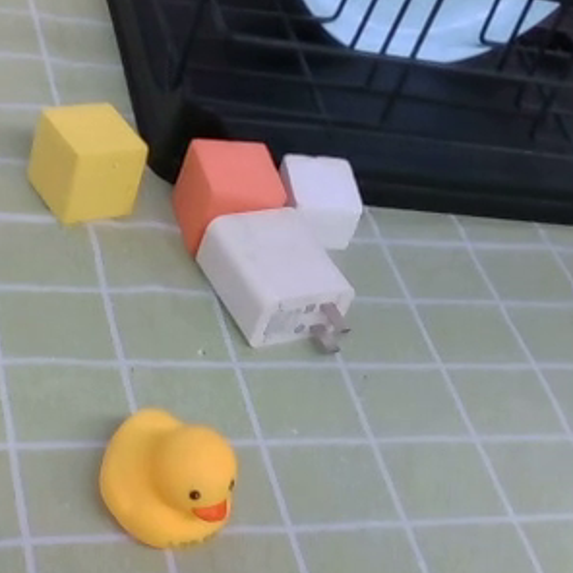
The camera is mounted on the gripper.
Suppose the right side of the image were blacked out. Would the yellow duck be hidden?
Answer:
no
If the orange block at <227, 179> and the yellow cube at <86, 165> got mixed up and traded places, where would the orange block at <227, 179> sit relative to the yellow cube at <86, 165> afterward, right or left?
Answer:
left
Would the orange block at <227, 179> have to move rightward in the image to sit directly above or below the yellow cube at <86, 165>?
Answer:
no
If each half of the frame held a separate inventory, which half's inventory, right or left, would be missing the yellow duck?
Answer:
right
